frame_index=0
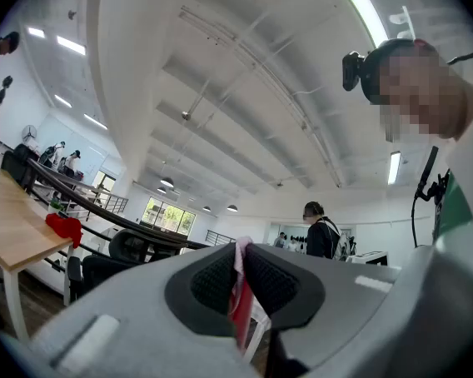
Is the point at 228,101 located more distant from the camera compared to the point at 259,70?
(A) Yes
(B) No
A
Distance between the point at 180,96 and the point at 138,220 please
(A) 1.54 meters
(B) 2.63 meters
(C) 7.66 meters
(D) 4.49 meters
C
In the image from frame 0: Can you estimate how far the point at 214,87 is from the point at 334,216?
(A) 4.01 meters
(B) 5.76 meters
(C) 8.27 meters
B
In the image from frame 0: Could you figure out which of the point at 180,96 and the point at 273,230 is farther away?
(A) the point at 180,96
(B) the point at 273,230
B
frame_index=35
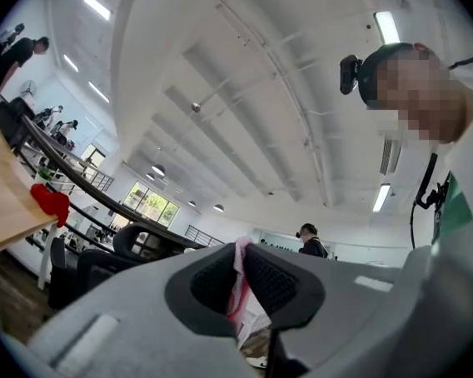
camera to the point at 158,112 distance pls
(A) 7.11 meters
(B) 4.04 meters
B
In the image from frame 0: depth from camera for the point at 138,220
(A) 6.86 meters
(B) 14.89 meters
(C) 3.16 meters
A
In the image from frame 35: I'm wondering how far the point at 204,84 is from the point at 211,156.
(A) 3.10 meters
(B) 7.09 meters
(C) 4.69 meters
A
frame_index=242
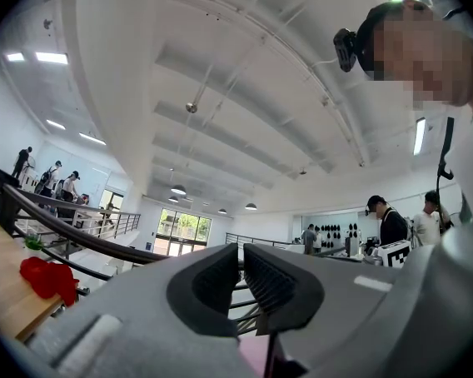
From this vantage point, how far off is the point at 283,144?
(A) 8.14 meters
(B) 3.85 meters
B
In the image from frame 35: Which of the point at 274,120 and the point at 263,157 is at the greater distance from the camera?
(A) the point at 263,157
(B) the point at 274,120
A
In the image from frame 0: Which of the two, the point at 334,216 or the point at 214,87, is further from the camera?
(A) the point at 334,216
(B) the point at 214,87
A
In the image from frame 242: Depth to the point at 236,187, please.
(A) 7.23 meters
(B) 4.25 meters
A
